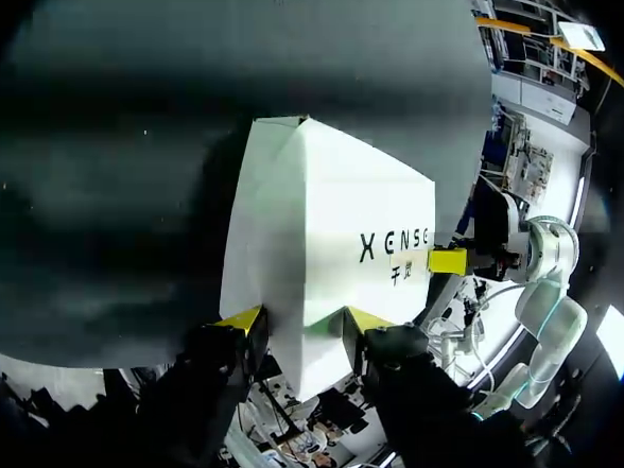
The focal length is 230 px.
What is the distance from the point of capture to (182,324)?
0.141 metres

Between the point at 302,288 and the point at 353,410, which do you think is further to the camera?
the point at 353,410

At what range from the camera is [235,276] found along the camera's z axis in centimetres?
12.7

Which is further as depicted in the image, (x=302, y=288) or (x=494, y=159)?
(x=494, y=159)

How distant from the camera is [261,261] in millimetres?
106

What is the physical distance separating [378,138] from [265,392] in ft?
5.378

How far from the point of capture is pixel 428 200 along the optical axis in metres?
0.191

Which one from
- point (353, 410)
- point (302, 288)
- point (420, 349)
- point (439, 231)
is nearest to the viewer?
point (420, 349)

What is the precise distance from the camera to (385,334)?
0.079m

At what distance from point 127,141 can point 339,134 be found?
10.4 cm

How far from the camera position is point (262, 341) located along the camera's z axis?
0.102m

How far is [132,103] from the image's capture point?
67 millimetres

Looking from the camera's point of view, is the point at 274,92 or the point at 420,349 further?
the point at 274,92

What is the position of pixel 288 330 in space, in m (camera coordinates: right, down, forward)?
(-0.011, 0.046, 0.099)

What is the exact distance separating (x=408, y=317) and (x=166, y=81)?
25.8 cm

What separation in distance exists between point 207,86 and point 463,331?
169.1 cm

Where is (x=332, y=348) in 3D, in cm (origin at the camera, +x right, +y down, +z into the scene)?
(1.1, 6.1, 10.8)

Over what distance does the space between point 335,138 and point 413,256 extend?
0.123 meters

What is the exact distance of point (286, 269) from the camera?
95 millimetres

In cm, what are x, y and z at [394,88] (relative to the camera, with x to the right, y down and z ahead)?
(8.0, -13.8, 17.1)

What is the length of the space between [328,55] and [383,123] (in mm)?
88

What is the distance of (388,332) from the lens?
0.080 m

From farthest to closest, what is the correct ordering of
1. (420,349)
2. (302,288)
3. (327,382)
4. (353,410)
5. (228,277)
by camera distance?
(353,410) → (228,277) → (327,382) → (302,288) → (420,349)
